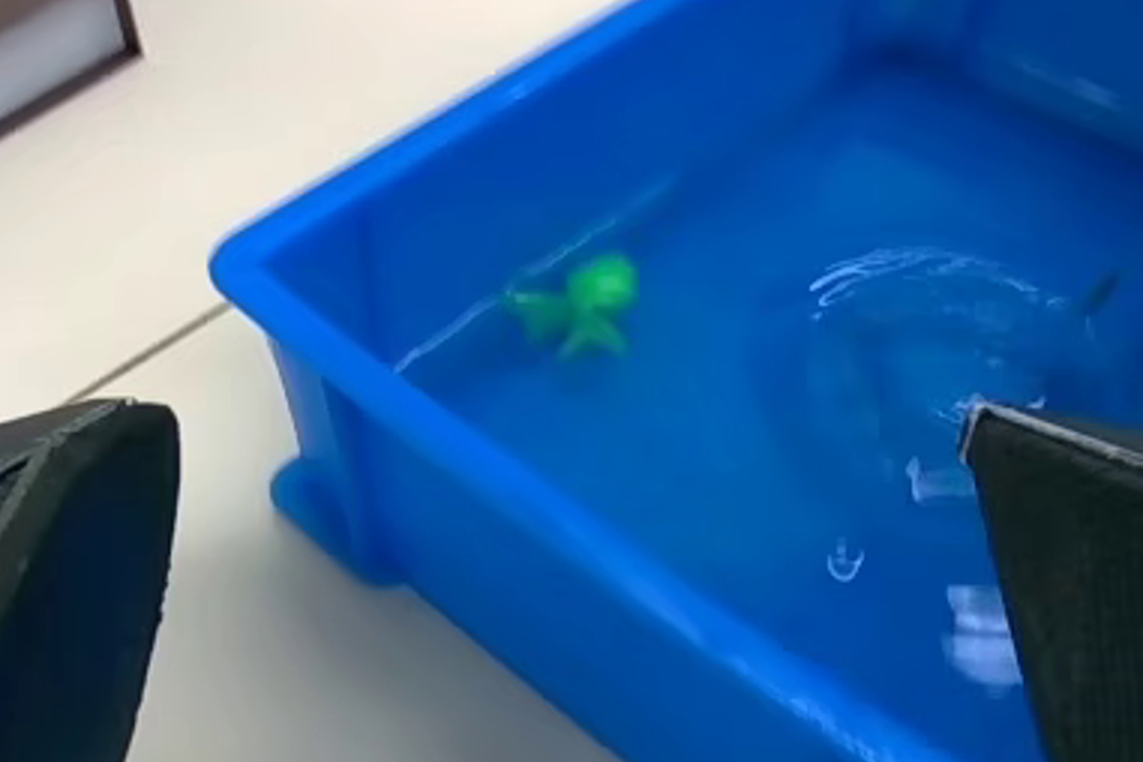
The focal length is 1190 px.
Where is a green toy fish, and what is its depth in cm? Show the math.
Location: (577, 313)
Edge pixels: (528, 337), (634, 295)
Apparent size = sqrt((634 - 528)^2 + (337 - 295)^2) = 114 px
True size ≈ 3.1 cm
Distance = focal length * true size / apparent size = 1190 * 3.1 / 114 = 32.4 cm
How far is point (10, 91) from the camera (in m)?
0.398
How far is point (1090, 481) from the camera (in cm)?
7.9
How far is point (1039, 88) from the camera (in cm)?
36.9
